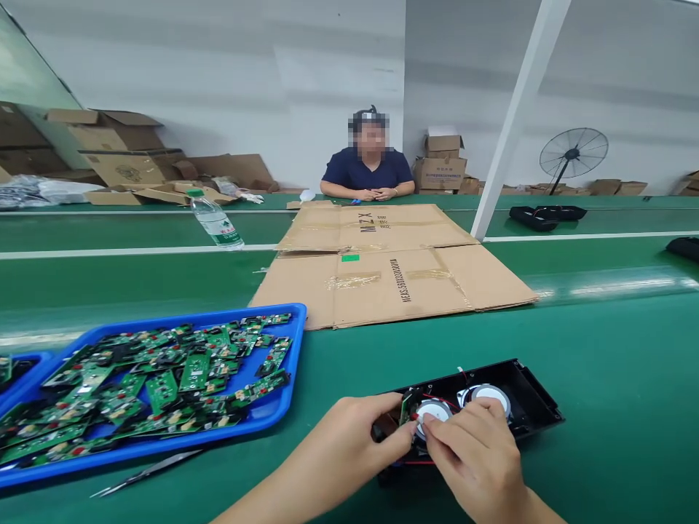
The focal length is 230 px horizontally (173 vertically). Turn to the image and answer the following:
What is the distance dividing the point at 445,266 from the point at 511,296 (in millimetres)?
203

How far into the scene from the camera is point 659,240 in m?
0.57

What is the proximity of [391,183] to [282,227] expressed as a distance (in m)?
0.72

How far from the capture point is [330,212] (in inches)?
42.64

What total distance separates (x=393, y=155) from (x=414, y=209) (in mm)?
534

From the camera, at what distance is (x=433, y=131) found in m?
2.63

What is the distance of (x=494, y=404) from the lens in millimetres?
195

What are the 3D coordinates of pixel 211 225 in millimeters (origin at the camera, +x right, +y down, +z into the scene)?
(-361, -135, 784)

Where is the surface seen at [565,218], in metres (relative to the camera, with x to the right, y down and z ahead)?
(1.006, -0.280, 0.852)

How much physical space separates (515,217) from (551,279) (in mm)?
577

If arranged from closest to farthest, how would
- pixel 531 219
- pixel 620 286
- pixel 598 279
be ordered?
1. pixel 620 286
2. pixel 598 279
3. pixel 531 219

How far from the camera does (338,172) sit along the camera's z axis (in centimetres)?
138.3

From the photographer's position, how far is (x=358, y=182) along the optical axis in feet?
4.57

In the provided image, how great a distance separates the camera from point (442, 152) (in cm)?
263.1

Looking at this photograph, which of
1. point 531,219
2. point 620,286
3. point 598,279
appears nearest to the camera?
point 620,286

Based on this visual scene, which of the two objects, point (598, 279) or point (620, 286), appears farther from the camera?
point (598, 279)

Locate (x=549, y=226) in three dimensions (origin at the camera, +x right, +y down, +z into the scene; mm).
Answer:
(875, -218, 824)

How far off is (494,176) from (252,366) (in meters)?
0.80

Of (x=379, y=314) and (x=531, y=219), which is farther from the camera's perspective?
(x=531, y=219)

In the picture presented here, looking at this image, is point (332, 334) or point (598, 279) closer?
point (332, 334)

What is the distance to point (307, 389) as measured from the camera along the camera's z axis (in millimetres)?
385

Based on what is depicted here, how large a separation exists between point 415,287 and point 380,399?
37.2 centimetres

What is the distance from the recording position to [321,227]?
93.0cm
